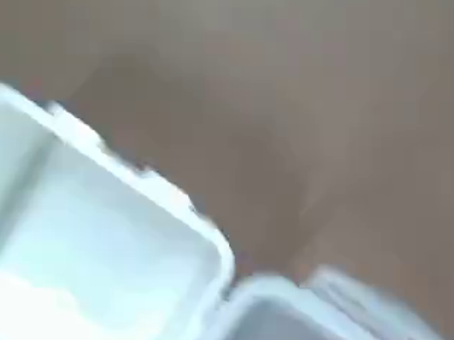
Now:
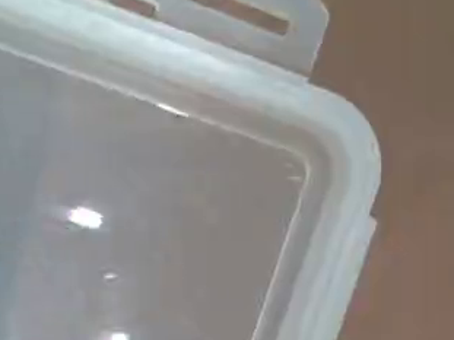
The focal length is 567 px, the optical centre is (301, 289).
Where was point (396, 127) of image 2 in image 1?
out of view
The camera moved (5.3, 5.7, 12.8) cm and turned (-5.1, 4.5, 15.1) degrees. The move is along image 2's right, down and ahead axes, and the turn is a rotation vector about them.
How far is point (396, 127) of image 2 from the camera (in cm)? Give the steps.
Match in image 1: out of view, so can't triangulate
Depth ≈ 28.9 cm
